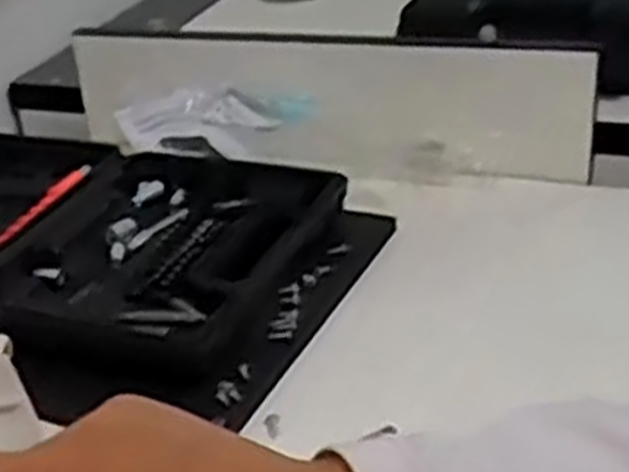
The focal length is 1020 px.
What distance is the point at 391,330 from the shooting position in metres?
0.825

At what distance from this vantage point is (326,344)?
0.836m

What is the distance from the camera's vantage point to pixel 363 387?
85.7 centimetres

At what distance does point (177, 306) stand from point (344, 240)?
0.435 ft

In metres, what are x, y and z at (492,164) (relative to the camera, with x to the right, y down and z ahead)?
(0.121, -0.049, 0.712)

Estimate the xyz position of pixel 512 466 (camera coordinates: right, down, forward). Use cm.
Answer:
(5.2, 6.1, 27.4)

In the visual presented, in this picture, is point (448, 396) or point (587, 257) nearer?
point (587, 257)

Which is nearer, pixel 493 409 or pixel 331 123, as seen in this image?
pixel 331 123

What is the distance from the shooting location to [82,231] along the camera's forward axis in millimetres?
622

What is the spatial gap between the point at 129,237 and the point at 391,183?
0.642 feet

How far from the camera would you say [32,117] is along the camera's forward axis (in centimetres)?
96.5

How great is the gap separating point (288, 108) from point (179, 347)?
0.248 metres

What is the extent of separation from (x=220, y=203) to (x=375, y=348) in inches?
9.18

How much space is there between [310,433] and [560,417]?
0.601m

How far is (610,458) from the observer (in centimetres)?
28.2

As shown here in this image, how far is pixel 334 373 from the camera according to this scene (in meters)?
0.853

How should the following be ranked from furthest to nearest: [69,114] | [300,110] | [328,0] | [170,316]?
[328,0]
[69,114]
[300,110]
[170,316]

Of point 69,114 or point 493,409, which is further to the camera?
point 69,114

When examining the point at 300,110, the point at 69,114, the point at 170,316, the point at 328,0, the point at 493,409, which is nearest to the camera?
the point at 170,316

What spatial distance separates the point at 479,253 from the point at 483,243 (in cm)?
1.2

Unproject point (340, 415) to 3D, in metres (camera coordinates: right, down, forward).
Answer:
(0.022, 0.155, 0.875)

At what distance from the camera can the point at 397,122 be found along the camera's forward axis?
0.733m

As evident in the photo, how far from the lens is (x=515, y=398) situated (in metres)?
0.837
